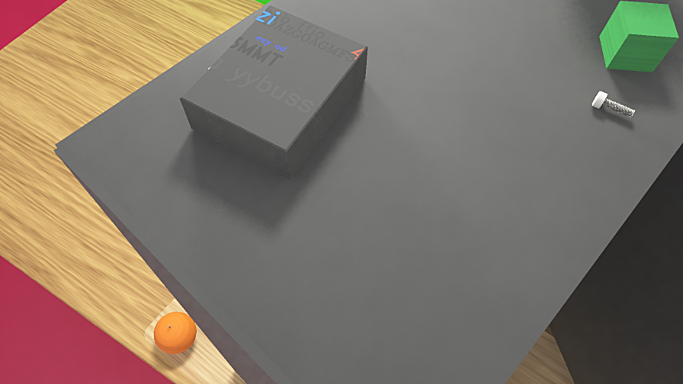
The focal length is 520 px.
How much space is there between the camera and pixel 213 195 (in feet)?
0.92

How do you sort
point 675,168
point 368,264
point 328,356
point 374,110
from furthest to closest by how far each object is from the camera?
point 675,168 → point 374,110 → point 368,264 → point 328,356

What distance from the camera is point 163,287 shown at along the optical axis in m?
0.91

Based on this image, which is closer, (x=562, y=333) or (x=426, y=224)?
(x=426, y=224)

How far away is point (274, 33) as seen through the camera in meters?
0.30

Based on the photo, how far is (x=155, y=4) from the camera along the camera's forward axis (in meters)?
1.27

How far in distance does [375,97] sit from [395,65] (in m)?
0.03

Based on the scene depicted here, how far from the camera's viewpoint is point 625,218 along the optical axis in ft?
0.91

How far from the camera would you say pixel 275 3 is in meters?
0.36

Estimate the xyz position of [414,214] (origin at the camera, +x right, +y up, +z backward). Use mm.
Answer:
(39, -12, -277)

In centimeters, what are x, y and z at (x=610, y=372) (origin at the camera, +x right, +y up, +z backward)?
(38.0, -25.4, -72.7)

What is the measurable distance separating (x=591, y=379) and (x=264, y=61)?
2.424ft

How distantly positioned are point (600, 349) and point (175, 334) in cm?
63.6

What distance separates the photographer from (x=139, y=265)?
0.93 m

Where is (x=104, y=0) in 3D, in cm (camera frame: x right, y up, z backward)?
(-58.5, 47.4, -127.4)

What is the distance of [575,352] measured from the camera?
2.661ft

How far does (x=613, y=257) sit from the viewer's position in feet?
2.21

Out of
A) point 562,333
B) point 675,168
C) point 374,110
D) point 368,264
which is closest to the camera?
point 368,264

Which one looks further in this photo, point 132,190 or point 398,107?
point 398,107

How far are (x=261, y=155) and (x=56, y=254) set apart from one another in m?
0.82

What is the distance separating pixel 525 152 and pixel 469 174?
38 mm

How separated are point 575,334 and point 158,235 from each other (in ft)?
2.40

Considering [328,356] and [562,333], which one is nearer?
[328,356]
